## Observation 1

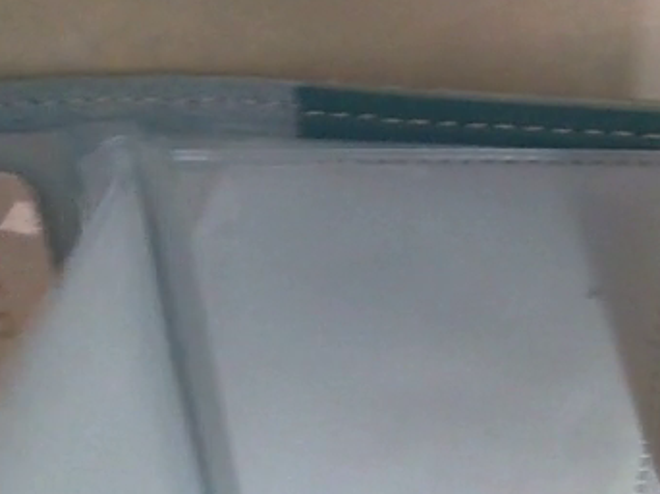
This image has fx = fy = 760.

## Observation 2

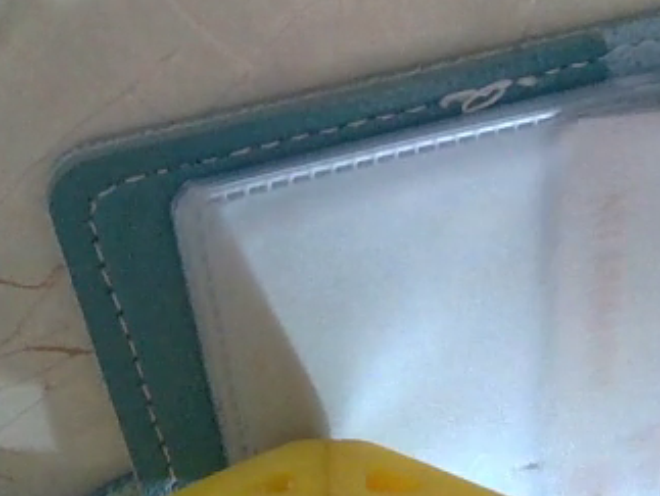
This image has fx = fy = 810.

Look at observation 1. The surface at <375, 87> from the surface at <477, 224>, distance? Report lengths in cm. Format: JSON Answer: {"answer_cm": 2.0}
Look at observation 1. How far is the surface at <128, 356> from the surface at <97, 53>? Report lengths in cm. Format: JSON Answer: {"answer_cm": 3.6}
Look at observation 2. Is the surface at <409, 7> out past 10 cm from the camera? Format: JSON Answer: {"answer": false}
